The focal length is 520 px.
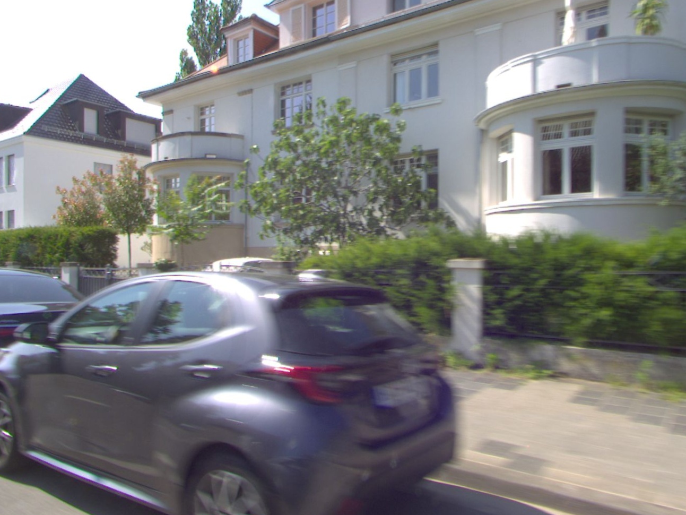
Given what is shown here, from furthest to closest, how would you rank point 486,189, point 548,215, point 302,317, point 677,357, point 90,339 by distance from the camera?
point 486,189 > point 548,215 > point 677,357 > point 90,339 > point 302,317

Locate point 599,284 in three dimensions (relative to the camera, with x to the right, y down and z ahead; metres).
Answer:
(3.01, 0.31, 5.96)

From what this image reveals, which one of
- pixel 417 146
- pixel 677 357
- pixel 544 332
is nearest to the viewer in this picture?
pixel 677 357

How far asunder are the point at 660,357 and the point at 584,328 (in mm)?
848

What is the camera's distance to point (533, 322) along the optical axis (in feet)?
21.4

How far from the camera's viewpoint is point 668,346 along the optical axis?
18.3 feet

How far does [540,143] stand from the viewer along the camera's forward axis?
11.8 m

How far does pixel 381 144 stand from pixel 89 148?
2441 cm

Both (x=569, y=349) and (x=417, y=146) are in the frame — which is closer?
(x=569, y=349)

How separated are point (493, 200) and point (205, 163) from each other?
10.8 m

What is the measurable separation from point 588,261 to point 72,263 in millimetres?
12193

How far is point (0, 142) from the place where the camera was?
102 ft

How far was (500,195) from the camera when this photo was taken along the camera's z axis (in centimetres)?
1346

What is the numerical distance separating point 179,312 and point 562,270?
190 inches

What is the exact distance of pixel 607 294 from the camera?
5.96m

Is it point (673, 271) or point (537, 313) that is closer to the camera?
point (673, 271)

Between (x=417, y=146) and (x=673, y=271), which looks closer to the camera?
(x=673, y=271)

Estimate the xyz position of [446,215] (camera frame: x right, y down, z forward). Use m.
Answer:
(2.98, -1.14, 14.71)

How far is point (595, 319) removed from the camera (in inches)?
235

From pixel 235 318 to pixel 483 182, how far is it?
12.2 metres

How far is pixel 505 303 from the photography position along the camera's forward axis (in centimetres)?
673

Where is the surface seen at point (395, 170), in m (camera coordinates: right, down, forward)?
(1.63, -2.58, 15.90)

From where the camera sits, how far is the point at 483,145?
1403 cm
